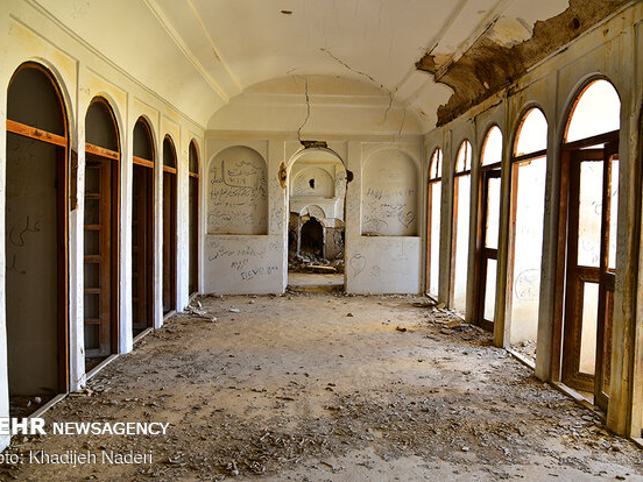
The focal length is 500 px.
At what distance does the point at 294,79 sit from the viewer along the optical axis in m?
10.4

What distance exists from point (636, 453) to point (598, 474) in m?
0.51

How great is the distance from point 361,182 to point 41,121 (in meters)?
7.35

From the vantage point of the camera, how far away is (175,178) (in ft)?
28.2

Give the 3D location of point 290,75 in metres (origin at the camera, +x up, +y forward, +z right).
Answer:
(3.38, 10.20, -0.63)

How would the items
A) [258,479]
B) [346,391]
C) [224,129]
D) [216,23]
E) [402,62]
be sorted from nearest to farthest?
[258,479] < [346,391] < [216,23] < [402,62] < [224,129]

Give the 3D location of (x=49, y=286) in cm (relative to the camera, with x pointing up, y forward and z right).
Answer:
(-44, 478, -262)

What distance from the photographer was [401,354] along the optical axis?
655 centimetres

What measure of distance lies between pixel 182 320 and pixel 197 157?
11.9ft

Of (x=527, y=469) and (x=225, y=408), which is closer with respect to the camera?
(x=527, y=469)

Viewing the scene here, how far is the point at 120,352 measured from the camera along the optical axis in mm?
6216

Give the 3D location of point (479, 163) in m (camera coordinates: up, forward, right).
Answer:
(1.19, 7.77, 2.43)

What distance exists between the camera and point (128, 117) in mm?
6206

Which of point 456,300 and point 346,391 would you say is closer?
point 346,391

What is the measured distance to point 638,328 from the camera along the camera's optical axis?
158 inches

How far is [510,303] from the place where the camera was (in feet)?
21.9

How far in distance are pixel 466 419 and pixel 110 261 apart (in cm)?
433

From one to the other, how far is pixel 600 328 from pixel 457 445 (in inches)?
74.3

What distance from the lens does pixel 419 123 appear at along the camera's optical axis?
1097cm

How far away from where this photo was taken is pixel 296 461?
3.68m

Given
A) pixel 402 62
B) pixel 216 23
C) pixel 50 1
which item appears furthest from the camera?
pixel 402 62

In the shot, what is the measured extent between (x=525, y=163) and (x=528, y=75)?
42.0 inches
